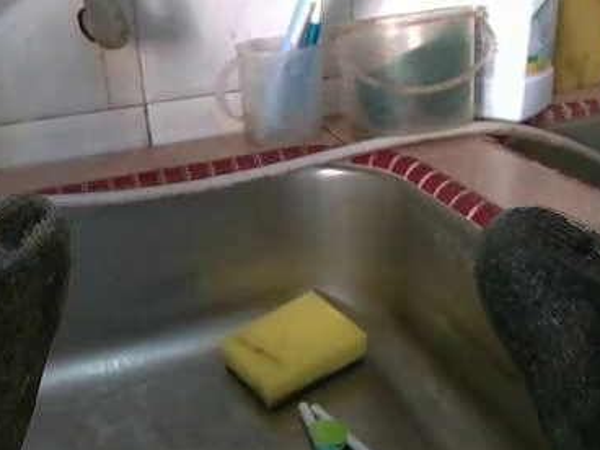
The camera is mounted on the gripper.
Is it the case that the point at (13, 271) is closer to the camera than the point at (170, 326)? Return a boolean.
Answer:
True
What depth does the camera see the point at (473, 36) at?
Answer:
0.505 metres
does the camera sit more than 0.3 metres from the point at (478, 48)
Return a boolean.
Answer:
True
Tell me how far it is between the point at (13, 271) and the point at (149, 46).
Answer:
0.469 metres
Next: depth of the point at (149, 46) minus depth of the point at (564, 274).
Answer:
0.425 metres
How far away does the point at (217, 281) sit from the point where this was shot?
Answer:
0.512 metres
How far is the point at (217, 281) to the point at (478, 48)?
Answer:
0.273 metres
